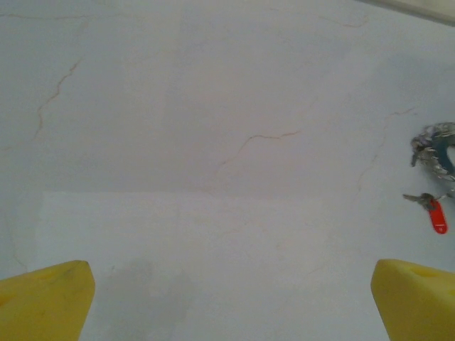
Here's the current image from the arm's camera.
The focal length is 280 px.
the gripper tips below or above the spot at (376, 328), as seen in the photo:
Above.
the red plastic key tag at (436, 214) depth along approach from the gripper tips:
10 in.
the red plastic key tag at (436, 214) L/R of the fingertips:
Right.
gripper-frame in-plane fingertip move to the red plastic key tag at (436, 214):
Right 11 in / down 6 in.
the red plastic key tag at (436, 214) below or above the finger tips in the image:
Above.
